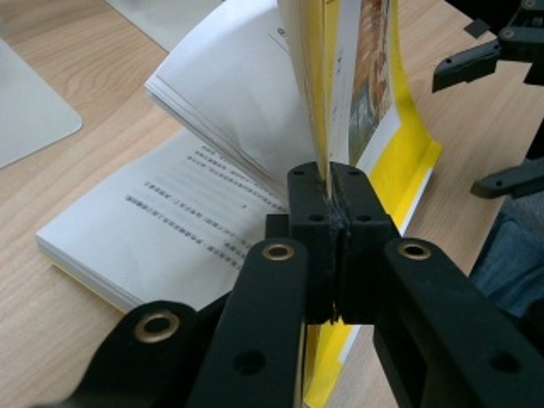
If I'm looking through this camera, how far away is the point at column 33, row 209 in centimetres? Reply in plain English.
The scene depth at the point at column 33, row 209 is 20.3 centimeters.
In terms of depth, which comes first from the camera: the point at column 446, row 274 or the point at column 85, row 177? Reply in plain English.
Between the point at column 446, row 274 and the point at column 85, row 177, the one that comes first in depth is the point at column 446, row 274.
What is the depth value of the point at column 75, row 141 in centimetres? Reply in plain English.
The depth of the point at column 75, row 141 is 22.9 centimeters.
